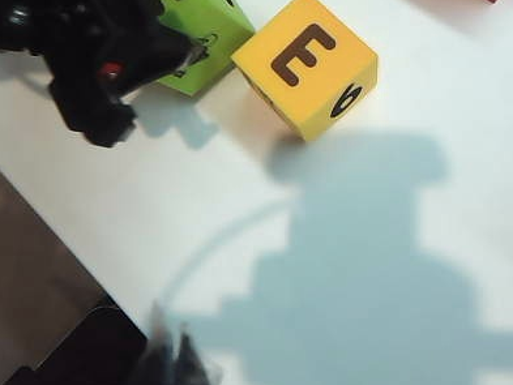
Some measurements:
Input: my fingertips and the yellow-orange block seen at column 304, row 61, less than 10cm apart? True or false?
Output: false
Input: Give the depth of the lime green block seen at column 200, row 8 relative to the camera. Answer in centimetres. Leave out the unit.
Output: 28.2
